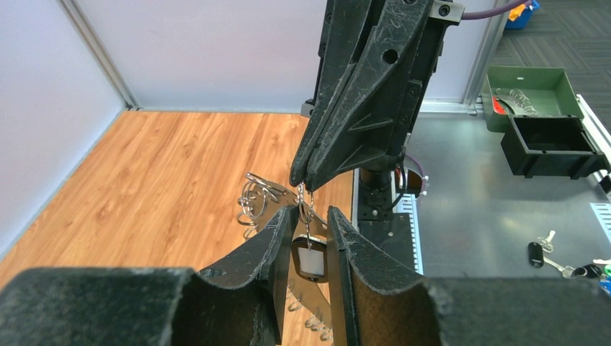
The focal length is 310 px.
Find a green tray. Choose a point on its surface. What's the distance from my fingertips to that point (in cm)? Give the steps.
Where the fingertips would meet: pixel (308, 212), depth ≈ 14.9 cm
Green tray: pixel (540, 83), depth ≈ 82.5 cm
Ahead = object depth - fingertip depth = 82.5 - 14.9 = 67.6 cm
Right of the fingertips ≈ 61.4 cm
Down from the fingertips ≈ -26.6 cm
Distance = sqrt(ahead^2 + right^2 + down^2) = sqrt(67.6^2 + 61.4^2 + (-26.6)^2) = 95.1 cm
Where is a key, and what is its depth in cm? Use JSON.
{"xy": [567, 269], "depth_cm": 53.0}
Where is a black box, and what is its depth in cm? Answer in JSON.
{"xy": [565, 160], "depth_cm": 61.3}
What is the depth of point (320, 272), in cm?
15.0
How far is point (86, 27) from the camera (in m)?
0.806
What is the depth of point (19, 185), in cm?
67.7
